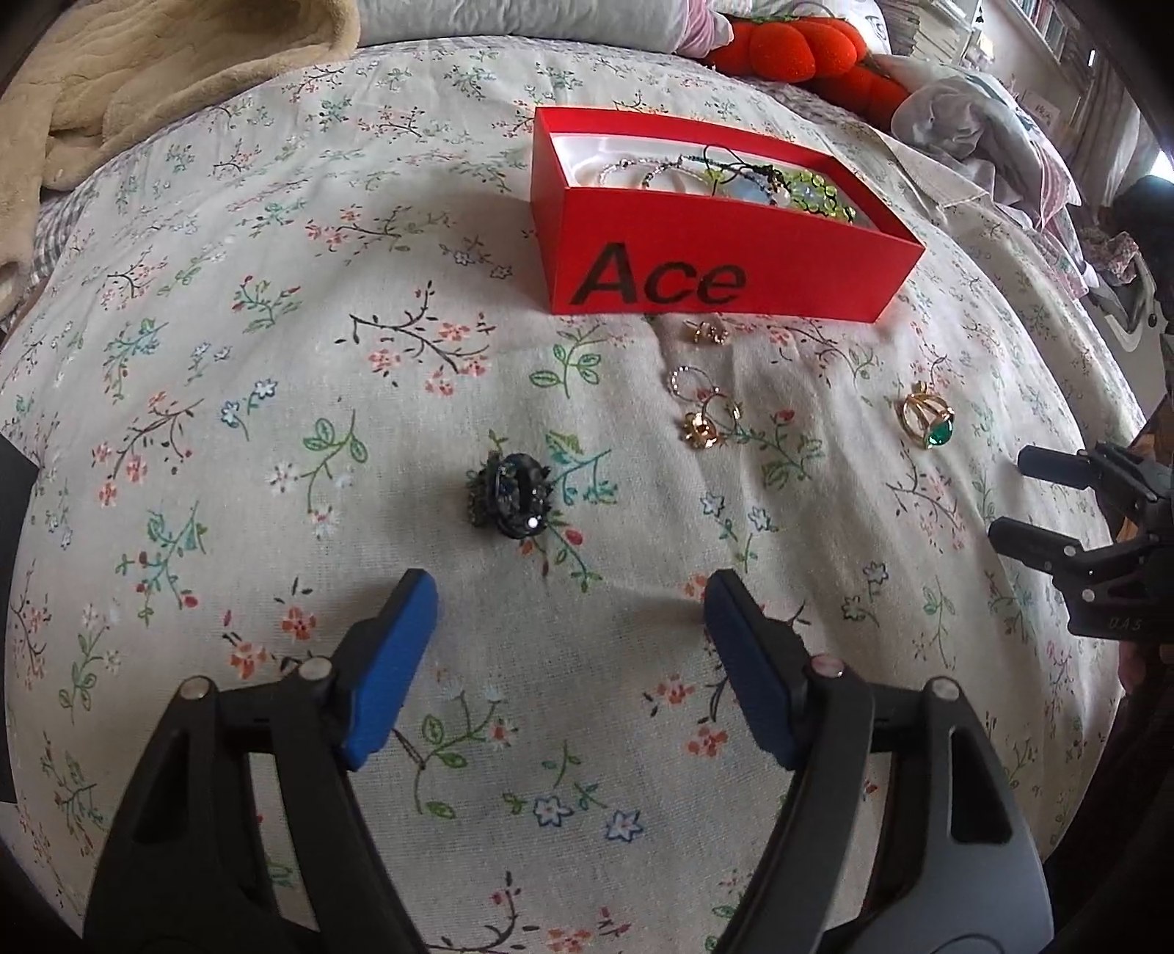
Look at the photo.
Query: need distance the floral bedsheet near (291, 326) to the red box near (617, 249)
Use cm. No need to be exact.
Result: Around 12 cm, point to point.
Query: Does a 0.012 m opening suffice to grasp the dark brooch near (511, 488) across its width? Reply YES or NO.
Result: NO
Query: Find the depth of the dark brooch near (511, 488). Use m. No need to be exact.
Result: The dark brooch near (511, 488) sits about 0.12 m away.
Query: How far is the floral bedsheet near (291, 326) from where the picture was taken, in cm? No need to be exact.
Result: 14 cm, roughly.
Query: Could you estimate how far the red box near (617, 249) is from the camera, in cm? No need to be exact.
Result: Close to 14 cm.
